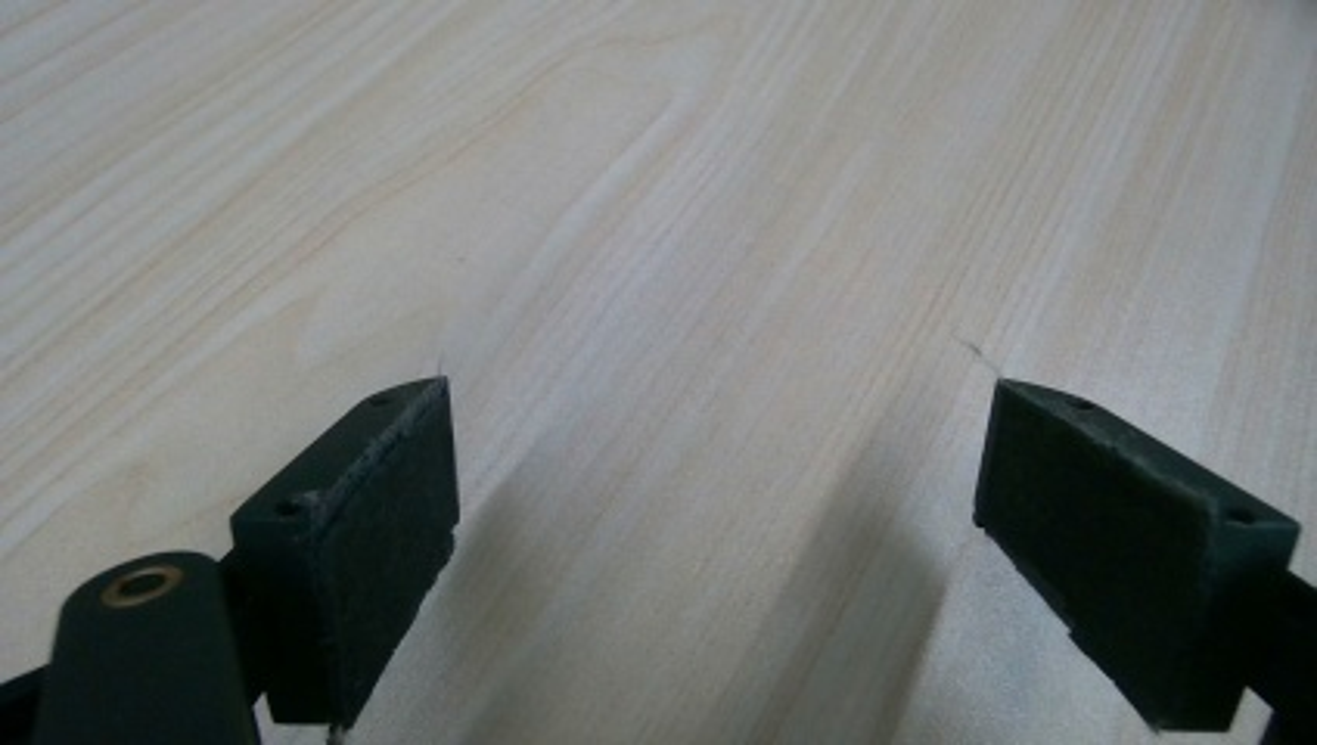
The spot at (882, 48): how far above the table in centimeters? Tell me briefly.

Relative to the table, the height of the spot at (882, 48) is 0.0 cm.

